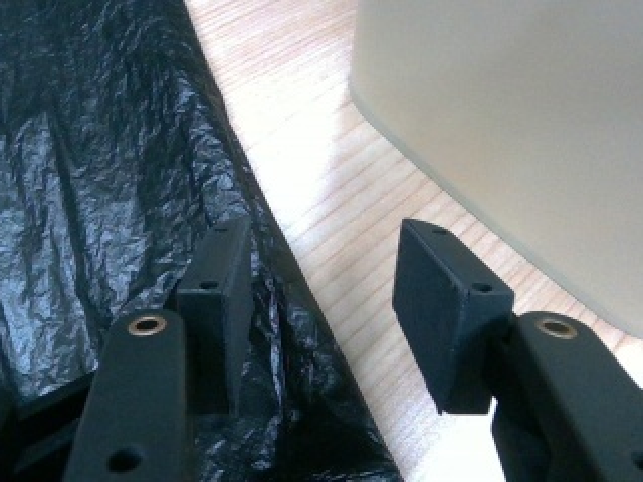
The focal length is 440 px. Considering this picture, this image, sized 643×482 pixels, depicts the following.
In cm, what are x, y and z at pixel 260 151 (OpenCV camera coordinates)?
(-2.1, -3.0, 14.6)

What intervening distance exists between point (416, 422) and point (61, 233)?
113 mm

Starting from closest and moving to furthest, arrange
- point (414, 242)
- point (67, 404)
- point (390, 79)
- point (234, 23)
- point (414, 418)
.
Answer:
point (67, 404), point (414, 242), point (414, 418), point (390, 79), point (234, 23)

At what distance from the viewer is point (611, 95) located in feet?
0.296

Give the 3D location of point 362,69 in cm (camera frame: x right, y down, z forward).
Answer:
(1.3, -5.6, 14.3)

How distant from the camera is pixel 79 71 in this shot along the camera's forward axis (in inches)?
5.77

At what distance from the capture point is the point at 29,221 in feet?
0.407

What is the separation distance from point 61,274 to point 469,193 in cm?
12.6

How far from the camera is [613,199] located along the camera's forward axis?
105 millimetres

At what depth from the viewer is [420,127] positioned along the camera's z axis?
0.139m

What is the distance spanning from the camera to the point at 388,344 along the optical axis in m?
0.122

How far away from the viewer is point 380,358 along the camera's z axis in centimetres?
12.0

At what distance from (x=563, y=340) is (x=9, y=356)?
0.422 ft

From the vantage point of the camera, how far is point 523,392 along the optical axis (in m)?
0.068

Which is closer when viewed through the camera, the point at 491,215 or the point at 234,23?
the point at 491,215

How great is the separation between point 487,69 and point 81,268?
120 millimetres

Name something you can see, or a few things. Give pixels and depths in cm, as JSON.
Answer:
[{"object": "black plastic bag", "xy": [41, 189], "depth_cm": 12.8}]

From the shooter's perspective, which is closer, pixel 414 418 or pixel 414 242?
pixel 414 242
